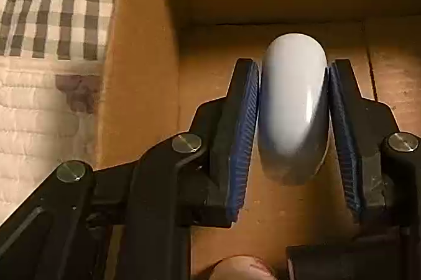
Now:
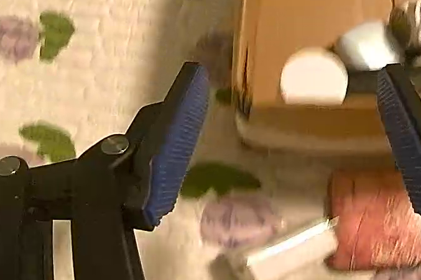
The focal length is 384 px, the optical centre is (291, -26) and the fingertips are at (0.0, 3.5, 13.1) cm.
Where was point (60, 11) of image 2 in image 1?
out of view
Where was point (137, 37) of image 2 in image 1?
[26, 177]
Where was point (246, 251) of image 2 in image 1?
out of view
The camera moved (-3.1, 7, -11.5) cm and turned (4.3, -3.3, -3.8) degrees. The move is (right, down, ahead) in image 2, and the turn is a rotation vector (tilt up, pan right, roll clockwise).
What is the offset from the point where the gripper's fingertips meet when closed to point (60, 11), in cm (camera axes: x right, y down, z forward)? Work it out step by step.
Same point in image 1: out of view, so can't triangulate
Depth by eye: about 26.6 cm
Right of the camera: about -18.5 cm
Down from the camera: about 3.0 cm
Offset = (right, down, depth) - fingertips = (-18.5, 3.0, 26.6) - (0.0, 3.5, 13.1) = (-18.5, -0.5, 13.5) cm
If I closed now, would that point be between the fingertips? no
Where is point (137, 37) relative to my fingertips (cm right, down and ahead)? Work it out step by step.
Same point in image 1: (26, 177)
Lens distortion: too large to triangulate
Depth by eye: about 27.1 cm
Right of the camera: about -11.6 cm
Down from the camera: about 4.8 cm
Offset = (right, down, depth) - fingertips = (-11.6, 4.8, 27.1) - (0.0, 3.5, 13.1) = (-11.6, 1.3, 14.0) cm
If I closed now, would that point be between the fingertips? no
